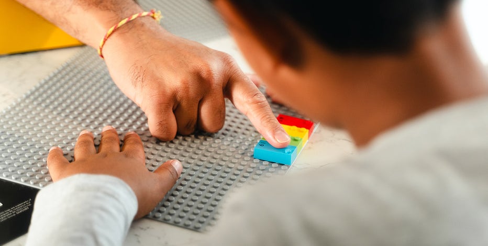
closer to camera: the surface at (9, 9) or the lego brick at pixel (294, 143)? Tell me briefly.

Should be the lego brick at pixel (294, 143).

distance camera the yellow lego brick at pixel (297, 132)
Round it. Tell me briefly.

It's 0.67 m away.

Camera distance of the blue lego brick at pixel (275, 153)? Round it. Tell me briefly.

Roughly 0.64 m.

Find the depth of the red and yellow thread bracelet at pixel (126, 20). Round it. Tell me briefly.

Around 0.73 m.

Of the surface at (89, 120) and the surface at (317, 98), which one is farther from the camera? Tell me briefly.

The surface at (89, 120) is more distant.

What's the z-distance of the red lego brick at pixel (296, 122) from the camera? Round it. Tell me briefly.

About 0.69 m from the camera.

